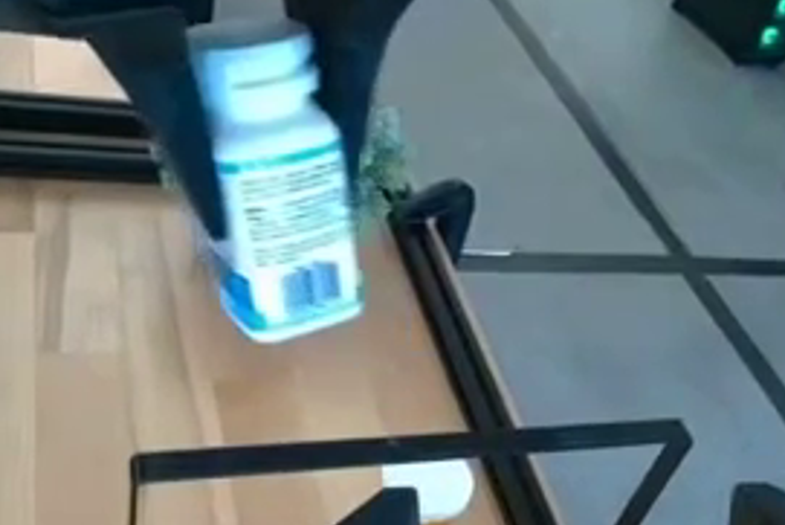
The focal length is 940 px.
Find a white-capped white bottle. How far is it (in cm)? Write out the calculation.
Location: (288, 282)
Opposite edges: (255, 25), (293, 333)
Size in pixels = √((293 − 255)² + (333 − 25)²) = 310 px
Physical size ≈ 8.6 cm
Depth = focal length × physical size / size in pixels = 940 × 8.6 / 310 = 26.1 cm
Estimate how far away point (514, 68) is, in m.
3.02
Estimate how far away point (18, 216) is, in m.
0.60
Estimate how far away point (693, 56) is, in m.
3.52
